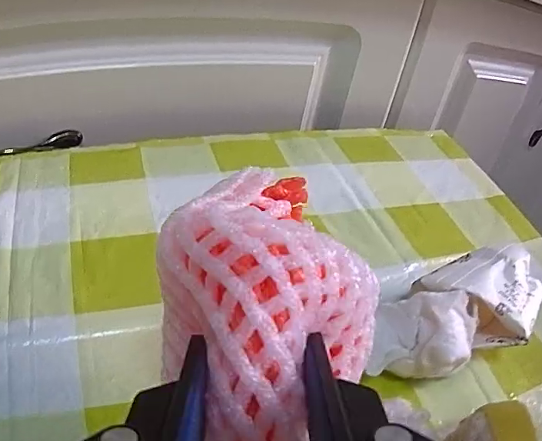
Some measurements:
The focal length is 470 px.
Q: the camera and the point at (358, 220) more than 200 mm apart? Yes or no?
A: yes
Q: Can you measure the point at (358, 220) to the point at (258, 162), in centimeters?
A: 9.2 cm
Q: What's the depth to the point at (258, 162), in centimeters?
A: 37.3 cm
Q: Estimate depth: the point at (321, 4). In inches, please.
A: 14.4 in
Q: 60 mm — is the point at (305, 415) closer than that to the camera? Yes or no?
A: no
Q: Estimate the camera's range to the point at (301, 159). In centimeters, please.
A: 38.7 cm
